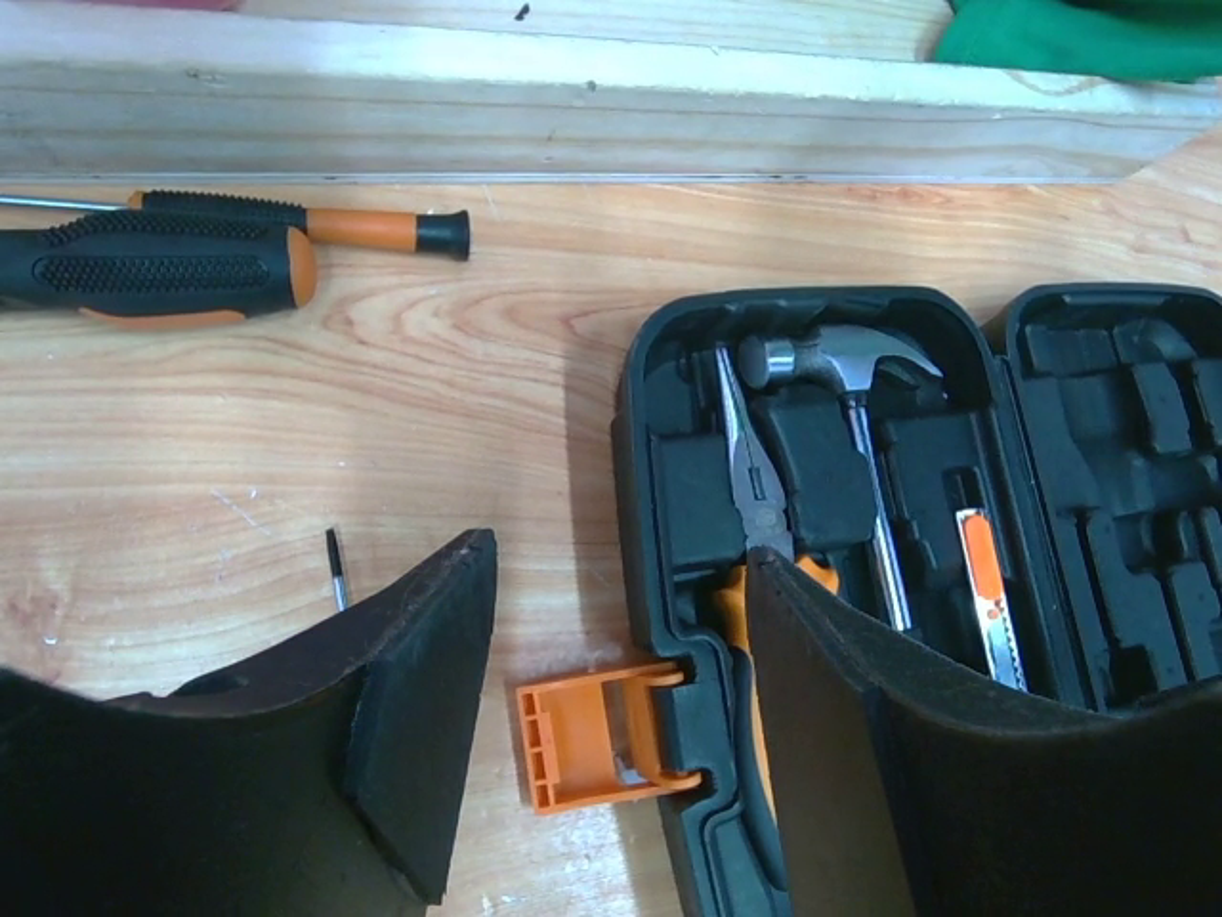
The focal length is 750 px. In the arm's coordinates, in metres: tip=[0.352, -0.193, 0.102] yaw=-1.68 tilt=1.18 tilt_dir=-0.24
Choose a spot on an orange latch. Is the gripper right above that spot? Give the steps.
Orange latch: at (579, 721)
Going straight down, the gripper lands at: (529, 599)
Gap right in the image ≈ 0.016 m
Gap up in the image ≈ -0.034 m
Image right, in the arm's axes = (cos(yaw), sin(yaw)) = (cos(-1.68), sin(-1.68)) = (-0.109, -0.994)
Image up, in the arm's axes = (-sin(yaw), cos(yaw)) = (0.994, -0.109)
Move = gap right × image right + gap up × image up = 0.016 × (-0.109, -0.994) + (-0.034) × (0.994, -0.109) = (-0.036, -0.012) m
New position = tip + move = (0.352, -0.193) + (-0.036, -0.012) = (0.316, -0.205) m
Length of the move = √((-0.036)² + (-0.012)²) = 0.038 m
Lined up (within 0.02 m)? 0.038 ≥ 0.02, so no
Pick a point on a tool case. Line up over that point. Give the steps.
Tool case: at (1066, 421)
Going straight down, the gripper lands at: (529, 599)
Gap right in the image ≈ 0.210 m
Gap up in the image ≈ 0.082 m
Image right, in the arm's axes = (cos(yaw), sin(yaw)) = (cos(-1.68), sin(-1.68)) = (-0.109, -0.994)
Image up, in the arm's axes = (-sin(yaw), cos(yaw)) = (0.994, -0.109)
Move = gap right × image right + gap up × image up = 0.210 × (-0.109, -0.994) + 0.082 × (0.994, -0.109) = (0.059, -0.218) m
New position = tip + move = (0.352, -0.193) + (0.059, -0.218) = (0.411, -0.411) m
Length of the move = √(0.059² + (-0.218)²) = 0.226 m
Already lined up (within 0.02 m)? 0.226 ≥ 0.02, so no
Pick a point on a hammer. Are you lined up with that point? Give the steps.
Hammer: at (842, 354)
Going straight down, the gripper lands at: (529, 599)
Gap right in the image ≈ 0.096 m
Gap up in the image ≈ 0.086 m
Image right, in the arm's axes = (cos(yaw), sin(yaw)) = (cos(-1.68), sin(-1.68)) = (-0.109, -0.994)
Image up, in the arm's axes = (-sin(yaw), cos(yaw)) = (0.994, -0.109)
Move = gap right × image right + gap up × image up = 0.096 × (-0.109, -0.994) + 0.086 × (0.994, -0.109) = (0.075, -0.105) m
New position = tip + move = (0.352, -0.193) + (0.075, -0.105) = (0.427, -0.298) m
Length of the move = √(0.075² + (-0.105)²) = 0.129 m
Lined up (within 0.02 m)? 0.129 ≥ 0.02, so no
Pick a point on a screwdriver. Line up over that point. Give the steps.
Screwdriver: at (134, 268)
Going straight down, the gripper lands at: (529, 599)
Gap right in the image ≈ -0.114 m
Gap up in the image ≈ 0.073 m
Image right, in the arm's axes = (cos(yaw), sin(yaw)) = (cos(-1.68), sin(-1.68)) = (-0.109, -0.994)
Image up, in the arm's axes = (-sin(yaw), cos(yaw)) = (0.994, -0.109)
Move = gap right × image right + gap up × image up = -0.114 × (-0.109, -0.994) + 0.073 × (0.994, -0.109) = (0.085, 0.105) m
New position = tip + move = (0.352, -0.193) + (0.085, 0.105) = (0.437, -0.088) m
Length of the move = √(0.085² + 0.105²) = 0.135 m
Already lined up (within 0.02 m)? 0.135 ≥ 0.02, so no
